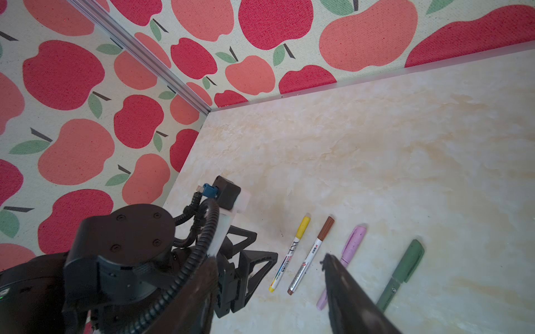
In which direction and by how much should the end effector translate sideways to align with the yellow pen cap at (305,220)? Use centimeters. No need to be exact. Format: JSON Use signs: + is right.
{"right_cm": 7}

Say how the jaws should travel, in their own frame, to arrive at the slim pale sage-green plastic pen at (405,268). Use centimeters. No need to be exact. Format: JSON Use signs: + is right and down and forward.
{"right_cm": 18, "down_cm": 15, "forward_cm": 10}

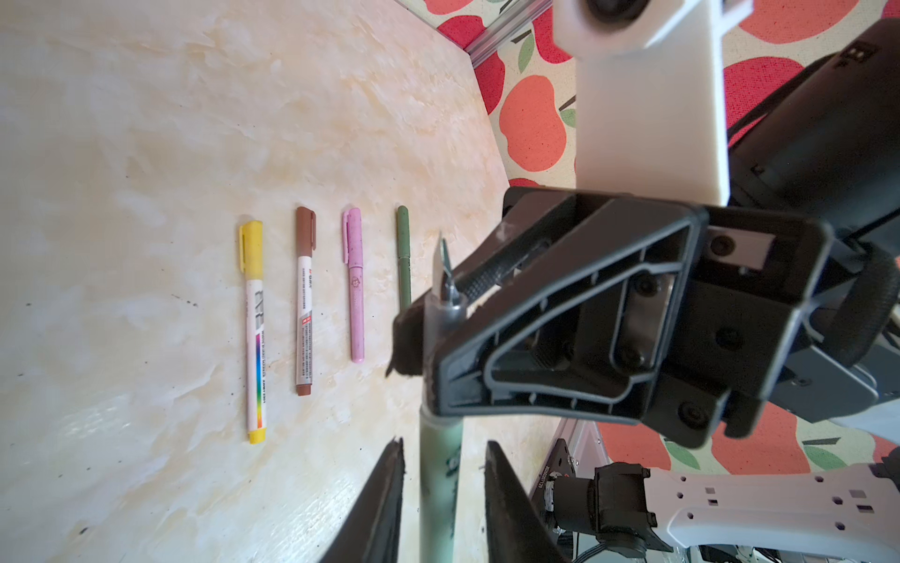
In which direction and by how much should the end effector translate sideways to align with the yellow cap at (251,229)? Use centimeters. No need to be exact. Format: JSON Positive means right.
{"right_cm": -14}

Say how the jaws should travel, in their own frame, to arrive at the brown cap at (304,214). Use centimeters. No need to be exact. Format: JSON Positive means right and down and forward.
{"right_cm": -11, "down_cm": -1, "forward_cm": 20}

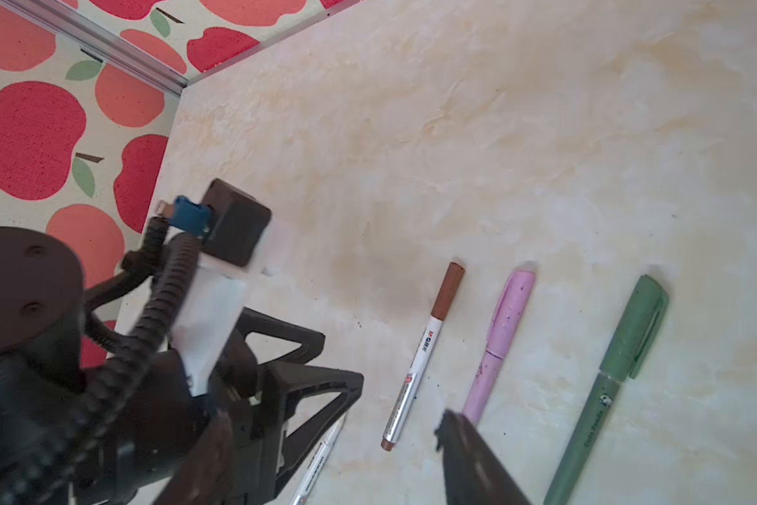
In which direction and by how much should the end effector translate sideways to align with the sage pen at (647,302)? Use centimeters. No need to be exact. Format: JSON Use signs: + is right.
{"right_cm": 18}

